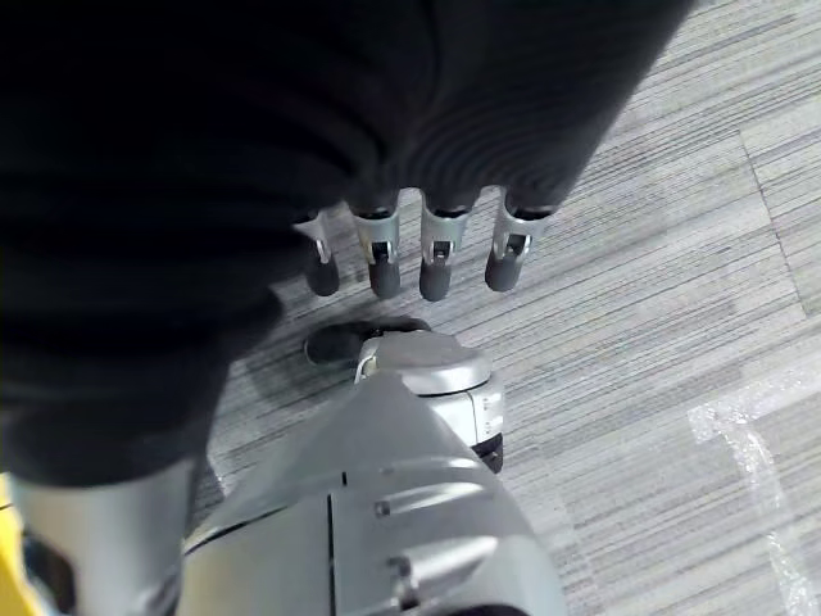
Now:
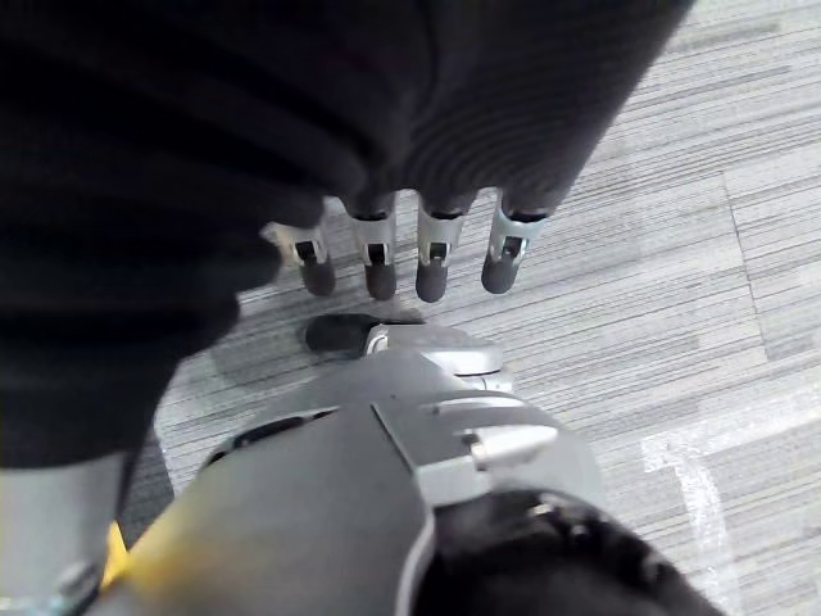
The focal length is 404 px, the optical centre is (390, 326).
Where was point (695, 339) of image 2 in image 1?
[732, 304]
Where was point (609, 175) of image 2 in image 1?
[625, 149]
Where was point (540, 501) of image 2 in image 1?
moved
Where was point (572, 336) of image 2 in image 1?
[606, 317]
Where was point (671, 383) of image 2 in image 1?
[712, 351]
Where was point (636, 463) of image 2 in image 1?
[686, 436]
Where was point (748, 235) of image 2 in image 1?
[772, 192]
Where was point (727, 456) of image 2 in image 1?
[776, 417]
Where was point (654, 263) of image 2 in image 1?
[681, 233]
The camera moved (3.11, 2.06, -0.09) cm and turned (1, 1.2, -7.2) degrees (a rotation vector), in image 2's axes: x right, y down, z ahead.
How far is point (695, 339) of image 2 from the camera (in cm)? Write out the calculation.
Same point in image 1: (732, 304)
Lens distortion: small
Corrected for the turn = (732, 304) rotated by (-1, -1.2, 7.2) degrees = (717, 353)
Shift in x = 717 − 695 = 22 px
Pixels from centre = 717 − 390 = 327 px
Depth = (focal length × move right − pixels from centre × move ahead) ÷ shift = (404 × 3.11 − 327 × (-0.09)) ÷ 22 = (1256.44 − (-29.43)) ÷ 22 = 1285.87 ÷ 22 = 58.4 cm
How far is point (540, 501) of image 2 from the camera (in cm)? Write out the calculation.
Same point in image 1: it moved, so can't triangulate
Depth by eye ≈ 9.2 cm
